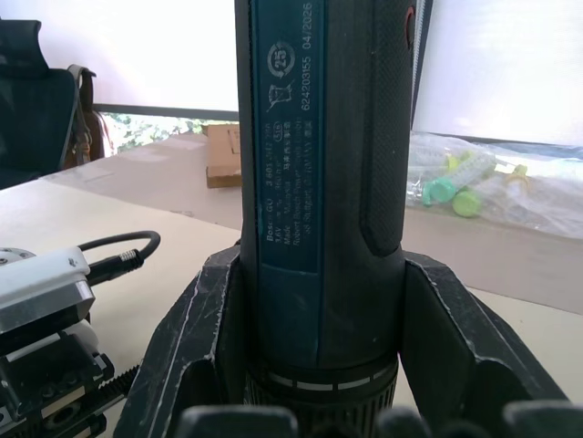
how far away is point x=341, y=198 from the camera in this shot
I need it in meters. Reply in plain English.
The range from the camera to point x=341, y=198 is 0.065 m.
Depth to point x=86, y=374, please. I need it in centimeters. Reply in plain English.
The camera sees point x=86, y=374 at a depth of 15.9 cm.
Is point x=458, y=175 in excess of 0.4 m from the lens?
yep
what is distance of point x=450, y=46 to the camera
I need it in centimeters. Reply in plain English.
Looking through the camera, point x=450, y=46 is about 81.2 cm away.
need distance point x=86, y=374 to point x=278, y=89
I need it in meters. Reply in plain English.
The 3D distance between point x=86, y=374 and point x=278, y=89 comes to 0.161 m.
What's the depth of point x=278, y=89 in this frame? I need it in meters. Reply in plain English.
Looking through the camera, point x=278, y=89 is about 0.063 m away.
